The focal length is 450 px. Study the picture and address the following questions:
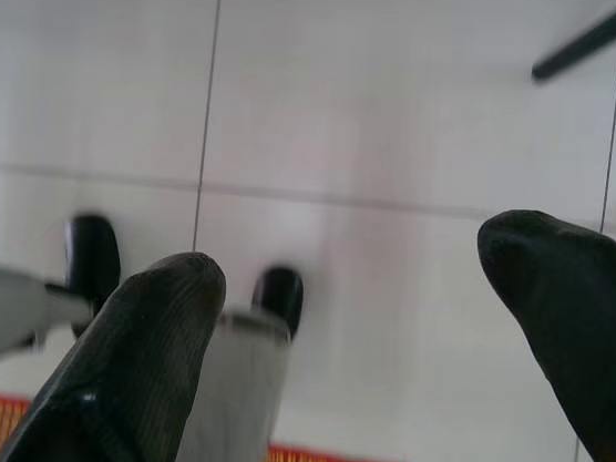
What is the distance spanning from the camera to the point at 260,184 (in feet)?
2.019

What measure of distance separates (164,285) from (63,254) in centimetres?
64.6

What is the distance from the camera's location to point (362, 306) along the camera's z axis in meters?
0.608

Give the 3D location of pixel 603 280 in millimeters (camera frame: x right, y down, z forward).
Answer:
(44, 7, 67)

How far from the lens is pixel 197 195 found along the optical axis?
62.4 centimetres

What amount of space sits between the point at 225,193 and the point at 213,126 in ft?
0.309

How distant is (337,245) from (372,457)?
0.947ft

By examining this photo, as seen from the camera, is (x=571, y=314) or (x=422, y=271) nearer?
(x=571, y=314)

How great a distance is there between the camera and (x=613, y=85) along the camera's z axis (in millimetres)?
578

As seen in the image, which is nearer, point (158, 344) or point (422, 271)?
point (158, 344)

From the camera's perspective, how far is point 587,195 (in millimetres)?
577

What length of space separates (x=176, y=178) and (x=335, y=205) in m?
0.223

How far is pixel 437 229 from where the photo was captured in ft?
1.966

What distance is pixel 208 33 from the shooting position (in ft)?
2.028

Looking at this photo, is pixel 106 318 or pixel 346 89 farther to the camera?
pixel 346 89

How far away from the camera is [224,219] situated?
61.7 cm

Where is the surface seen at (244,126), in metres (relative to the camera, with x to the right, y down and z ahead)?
(-0.088, -0.144, 0.617)

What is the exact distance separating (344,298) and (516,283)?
0.528 meters

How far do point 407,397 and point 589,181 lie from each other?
37.3 cm

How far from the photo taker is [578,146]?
57.9cm

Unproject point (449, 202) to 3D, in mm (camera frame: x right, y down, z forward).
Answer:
(188, -39, 596)
